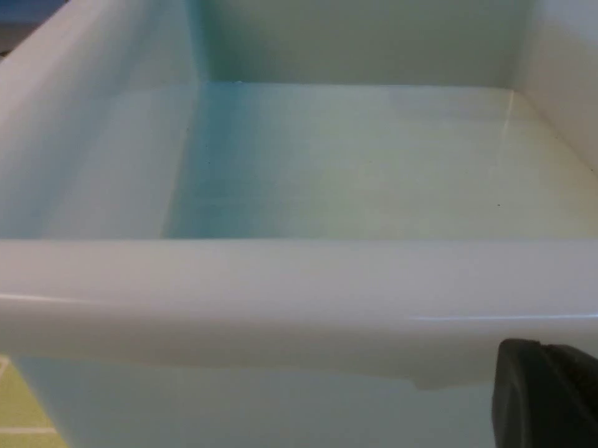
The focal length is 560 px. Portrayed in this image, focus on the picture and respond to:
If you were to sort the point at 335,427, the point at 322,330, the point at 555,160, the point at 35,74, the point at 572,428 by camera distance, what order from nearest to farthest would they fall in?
the point at 572,428 < the point at 322,330 < the point at 335,427 < the point at 35,74 < the point at 555,160

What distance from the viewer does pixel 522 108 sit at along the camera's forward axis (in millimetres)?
537

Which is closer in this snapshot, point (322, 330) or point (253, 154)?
point (322, 330)

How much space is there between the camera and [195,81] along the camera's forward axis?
53.9cm

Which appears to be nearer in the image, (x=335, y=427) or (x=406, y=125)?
(x=335, y=427)

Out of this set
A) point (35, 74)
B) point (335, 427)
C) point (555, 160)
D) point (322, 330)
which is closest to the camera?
point (322, 330)

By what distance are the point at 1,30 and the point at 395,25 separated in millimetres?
489

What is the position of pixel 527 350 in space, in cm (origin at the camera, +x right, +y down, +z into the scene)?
(4.4, 2.4, 10.6)

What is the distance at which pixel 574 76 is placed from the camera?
46.8 cm

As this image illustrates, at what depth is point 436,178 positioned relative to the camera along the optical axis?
0.431 meters

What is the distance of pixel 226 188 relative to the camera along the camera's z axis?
16.32 inches

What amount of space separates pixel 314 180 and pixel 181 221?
0.105 m

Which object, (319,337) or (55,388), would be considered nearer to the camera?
(319,337)

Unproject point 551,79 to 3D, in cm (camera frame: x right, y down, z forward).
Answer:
(23.1, -13.2, 50.6)

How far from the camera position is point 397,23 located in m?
0.545

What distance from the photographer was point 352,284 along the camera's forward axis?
0.126 m

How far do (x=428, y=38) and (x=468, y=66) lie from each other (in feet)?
0.174

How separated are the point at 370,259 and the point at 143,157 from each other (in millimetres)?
250

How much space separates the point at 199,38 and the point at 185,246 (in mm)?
454

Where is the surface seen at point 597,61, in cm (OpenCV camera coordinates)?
(23.6, -12.8, 43.6)

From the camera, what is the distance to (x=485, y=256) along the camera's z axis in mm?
132

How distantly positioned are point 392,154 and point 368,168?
1.29 inches

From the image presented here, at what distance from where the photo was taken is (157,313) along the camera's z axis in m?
0.122
